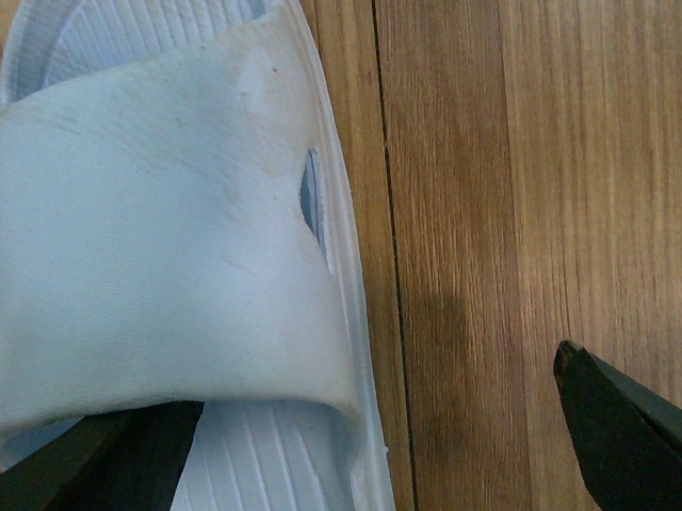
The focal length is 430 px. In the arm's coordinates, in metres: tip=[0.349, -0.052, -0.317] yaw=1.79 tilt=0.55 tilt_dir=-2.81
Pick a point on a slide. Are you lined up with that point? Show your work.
Slide: pixel (159, 245)
Where the gripper would land: (373, 331)
Offset right in the image ≈ -0.039 m
Offset up in the image ≈ 0.022 m
Image right, in the arm's axes = (cos(yaw), sin(yaw)) = (cos(1.79), sin(1.79)) = (-0.217, 0.976)
Image up, in the arm's axes = (-sin(yaw), cos(yaw)) = (-0.976, -0.217)
Move = offset right · image right + offset up · image up = -0.039 · (-0.217, 0.976) + 0.022 · (-0.976, -0.217) = (-0.013, -0.043) m
Target = tip + move = (0.349, -0.052) + (-0.013, -0.043) = (0.336, -0.095) m
Distance to move = √((-0.013)² + (-0.043)²) = 0.045 m
Lined up (within 0.02 m)? 0.045 ≥ 0.02, so no
